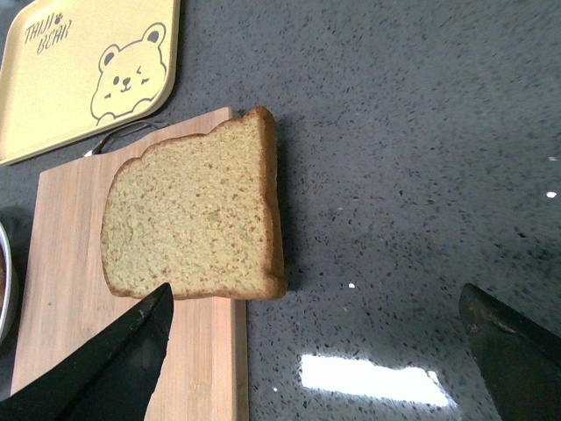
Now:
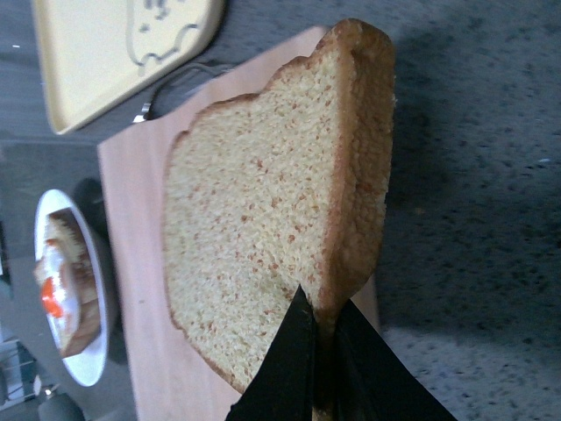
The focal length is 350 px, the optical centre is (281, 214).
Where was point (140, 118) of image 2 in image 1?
[89, 153]
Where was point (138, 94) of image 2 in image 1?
[88, 139]
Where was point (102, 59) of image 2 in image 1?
[60, 112]
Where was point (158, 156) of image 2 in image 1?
[100, 179]
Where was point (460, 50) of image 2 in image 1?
[295, 128]
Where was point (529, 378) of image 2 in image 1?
[322, 296]
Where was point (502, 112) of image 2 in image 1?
[311, 157]
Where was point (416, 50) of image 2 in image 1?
[276, 126]
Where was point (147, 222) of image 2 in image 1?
[76, 231]
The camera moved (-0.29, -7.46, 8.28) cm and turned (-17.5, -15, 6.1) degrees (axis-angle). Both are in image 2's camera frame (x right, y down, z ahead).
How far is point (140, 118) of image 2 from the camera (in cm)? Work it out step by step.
Match in image 1: (89, 153)
Lens distortion: small
Corrected for the turn = (89, 153) rotated by (17.5, 15, -6.1) degrees = (173, 63)
Parallax in y = 63 − 118 = -55 px
Pixels from centre = 63 − 214 = -151 px
Depth = (focal length × move down − pixels from centre × move ahead) / parallax = (350 × (-7.46) − (-151) × 8.28) / (-55) = (-2611 − (-1250.28)) / (-55) = -1360.72 / (-55) = 24.7 cm
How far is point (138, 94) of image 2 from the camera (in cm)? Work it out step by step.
Match in image 1: (88, 139)
Lens distortion: small
Corrected for the turn = (88, 139) rotated by (17.5, 15, -6.1) degrees = (169, 48)
Parallax in y = 48 − 94 = -46 px
Pixels from centre = 48 − 214 = -166 px
Depth = (focal length × move down − pixels from centre × move ahead) / parallax = (350 × (-7.46) − (-166) × 8.28) / (-46) = (-2611 − (-1374.48)) / (-46) = -1236.52 / (-46) = 26.9 cm
